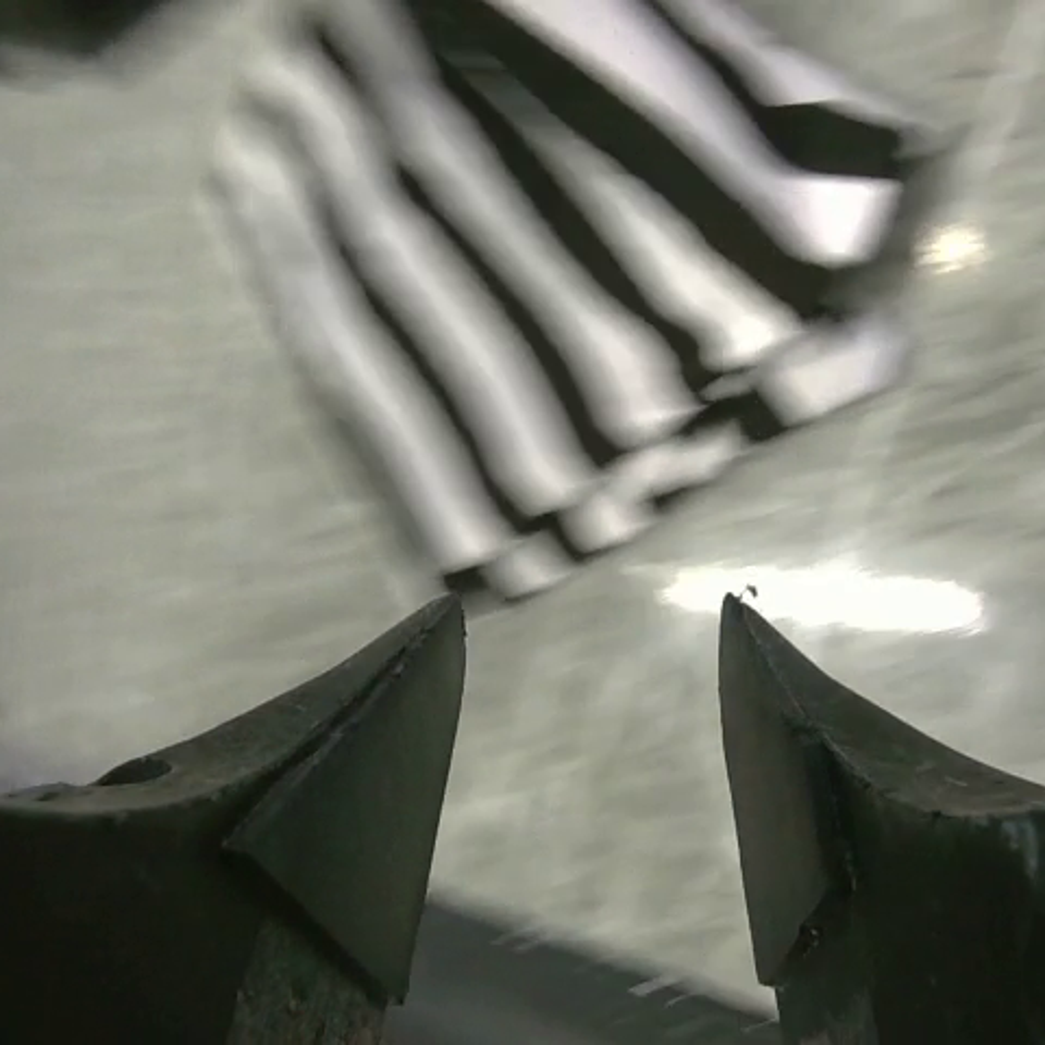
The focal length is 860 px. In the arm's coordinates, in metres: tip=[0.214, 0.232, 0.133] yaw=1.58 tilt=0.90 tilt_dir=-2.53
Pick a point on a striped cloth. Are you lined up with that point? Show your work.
Striped cloth: pixel (573, 244)
Where the gripper would land if it went straight down: (844, 524)
Offset right in the picture ≈ -0.072 m
Offset up in the picture ≈ 0.079 m
Picture right, in the arm's axes = (cos(yaw), sin(yaw)) = (cos(1.58), sin(1.58)) = (-0.009, 1.000)
Picture up, in the arm's axes = (-sin(yaw), cos(yaw)) = (-1.000, -0.009)
Move = offset right × picture right + offset up × picture up = -0.072 × (-0.009, 1.000) + 0.079 × (-1.000, -0.009) = (-0.078, -0.073) m
Goal = tip + move = (0.214, 0.232) + (-0.078, -0.073) = (0.136, 0.159) m
Length of the move = √((-0.078)² + (-0.073)²) = 0.107 m
Lined up (within 0.02 m)? 0.107 ≥ 0.02, so no
